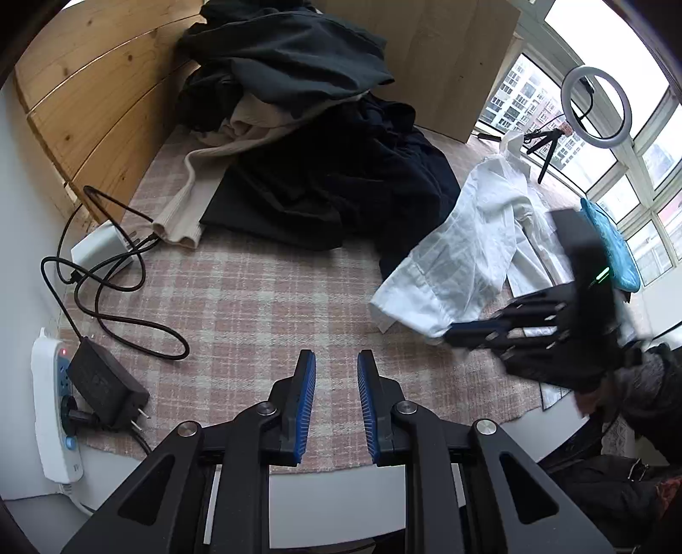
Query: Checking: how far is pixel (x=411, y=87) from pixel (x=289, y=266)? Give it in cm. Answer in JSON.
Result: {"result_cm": 44.2}
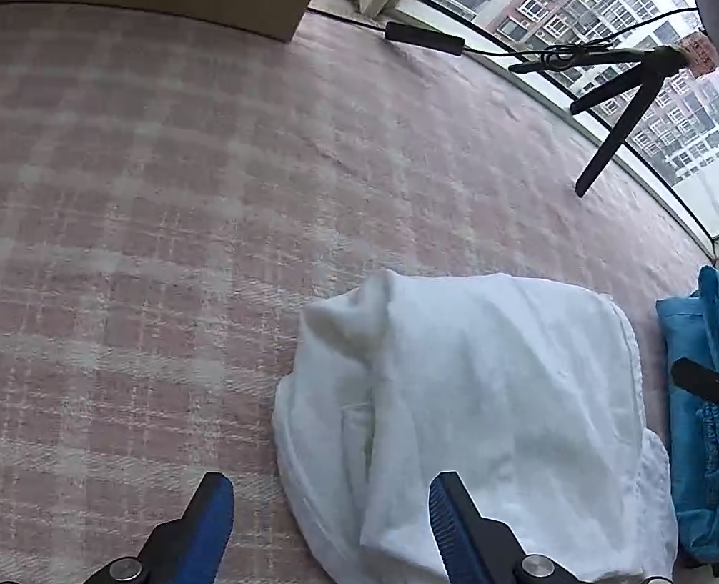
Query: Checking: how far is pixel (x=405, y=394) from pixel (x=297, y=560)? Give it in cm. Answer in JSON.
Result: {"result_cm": 7.6}
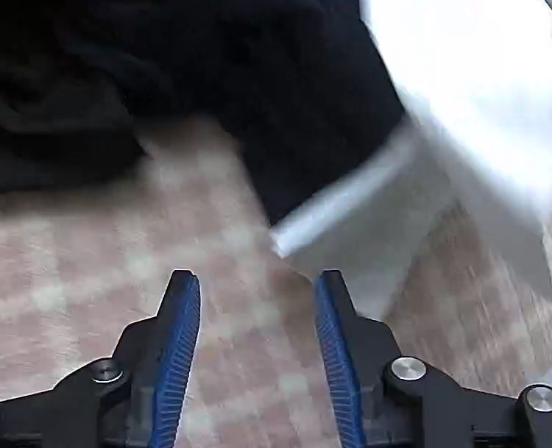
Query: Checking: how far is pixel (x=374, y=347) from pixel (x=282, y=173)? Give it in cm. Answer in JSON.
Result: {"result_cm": 14.5}
